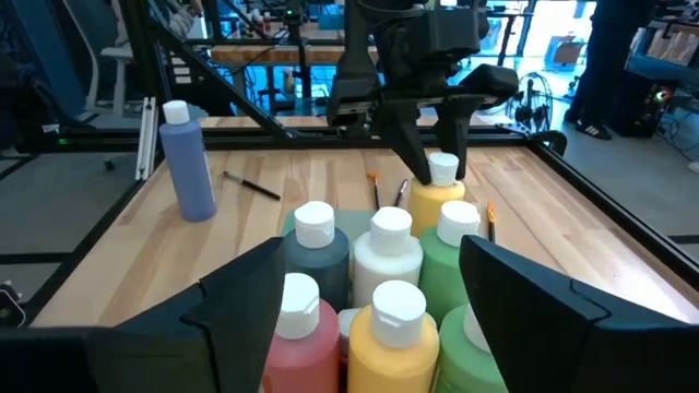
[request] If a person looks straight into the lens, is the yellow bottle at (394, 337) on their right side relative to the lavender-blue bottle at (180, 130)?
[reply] no
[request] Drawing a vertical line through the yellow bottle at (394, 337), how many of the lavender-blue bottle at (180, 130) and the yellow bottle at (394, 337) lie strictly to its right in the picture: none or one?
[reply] none
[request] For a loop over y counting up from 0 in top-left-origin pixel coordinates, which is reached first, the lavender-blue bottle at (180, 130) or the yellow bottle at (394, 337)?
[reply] the lavender-blue bottle
